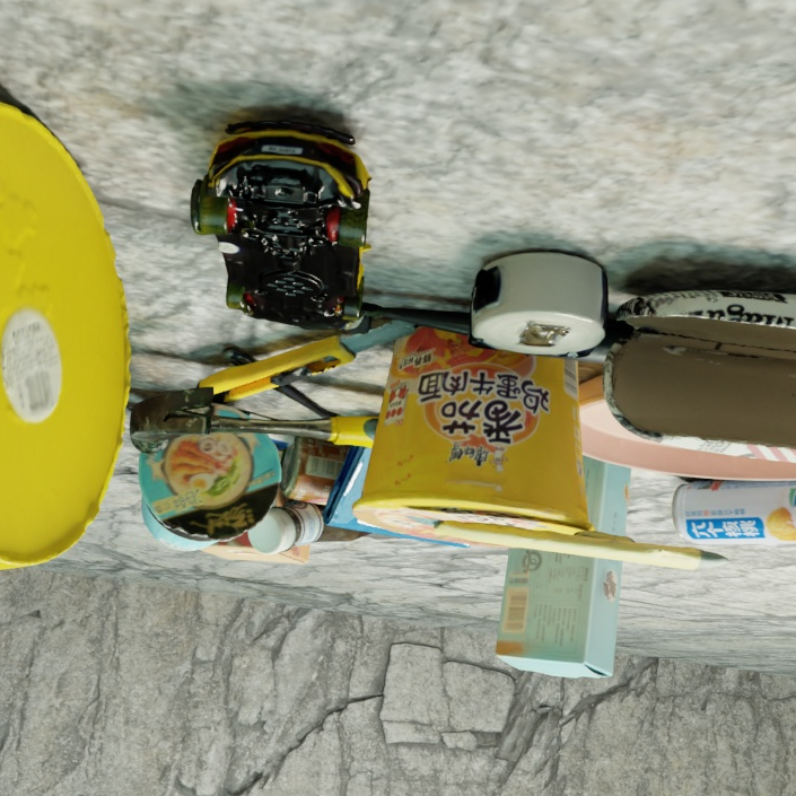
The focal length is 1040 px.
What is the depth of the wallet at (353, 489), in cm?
84.0
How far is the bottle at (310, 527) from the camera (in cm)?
92.7
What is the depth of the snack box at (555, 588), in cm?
80.7
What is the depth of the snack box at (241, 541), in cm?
99.1
